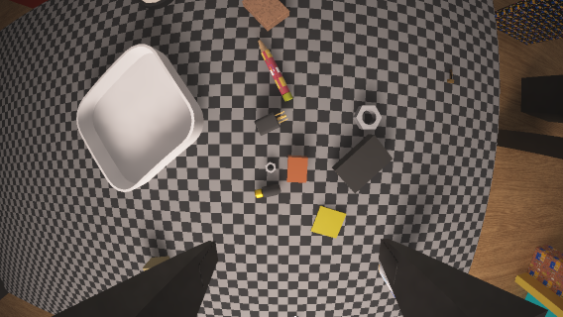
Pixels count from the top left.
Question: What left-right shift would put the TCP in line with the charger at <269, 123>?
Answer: left by 4.2 centimetres

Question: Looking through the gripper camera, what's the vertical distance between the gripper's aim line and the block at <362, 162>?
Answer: up by 0.9 centimetres

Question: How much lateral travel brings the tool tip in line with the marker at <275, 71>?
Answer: left by 3.5 centimetres

